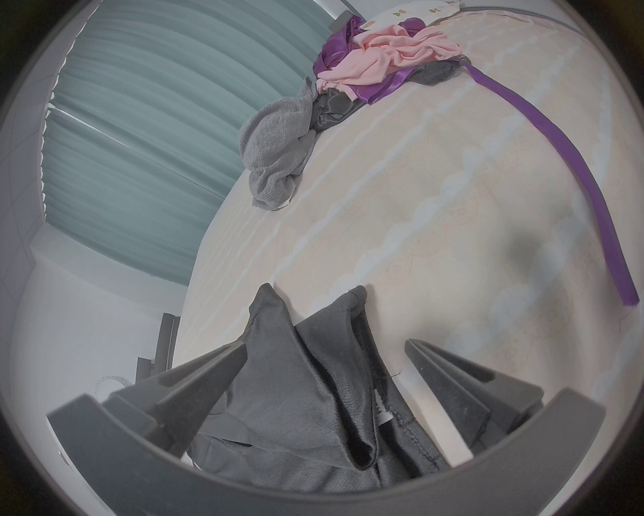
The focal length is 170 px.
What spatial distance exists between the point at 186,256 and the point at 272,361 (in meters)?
2.37

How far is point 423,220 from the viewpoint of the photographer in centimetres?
10.7

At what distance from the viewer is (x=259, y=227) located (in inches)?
12.58

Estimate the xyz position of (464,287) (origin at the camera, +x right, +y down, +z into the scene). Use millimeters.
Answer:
(77, 16, 77)

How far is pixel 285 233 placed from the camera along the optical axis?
23.3 cm

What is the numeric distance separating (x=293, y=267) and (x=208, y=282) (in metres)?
0.45

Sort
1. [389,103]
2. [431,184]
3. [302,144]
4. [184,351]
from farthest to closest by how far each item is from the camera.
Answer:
[184,351] > [302,144] > [389,103] > [431,184]

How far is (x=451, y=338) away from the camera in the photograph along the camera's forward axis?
2.85 inches

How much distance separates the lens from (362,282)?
12.5cm

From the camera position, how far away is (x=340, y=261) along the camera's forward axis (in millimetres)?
147

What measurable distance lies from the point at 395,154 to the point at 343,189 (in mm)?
65

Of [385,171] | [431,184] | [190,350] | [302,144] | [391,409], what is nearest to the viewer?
[391,409]

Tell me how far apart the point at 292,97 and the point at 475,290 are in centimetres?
40.0

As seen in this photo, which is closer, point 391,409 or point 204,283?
point 391,409

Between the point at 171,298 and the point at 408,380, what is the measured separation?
2.82m

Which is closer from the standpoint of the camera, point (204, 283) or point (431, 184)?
point (431, 184)

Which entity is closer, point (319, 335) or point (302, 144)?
point (319, 335)

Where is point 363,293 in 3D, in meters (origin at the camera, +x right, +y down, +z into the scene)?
(0.029, 0.024, 0.116)

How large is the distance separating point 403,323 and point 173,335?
2.65 metres

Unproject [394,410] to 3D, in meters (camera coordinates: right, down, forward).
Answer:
(0.040, 0.083, 0.072)

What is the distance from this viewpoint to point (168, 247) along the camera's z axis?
1.65m

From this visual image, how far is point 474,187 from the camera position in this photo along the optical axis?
86mm

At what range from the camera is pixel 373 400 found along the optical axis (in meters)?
0.08
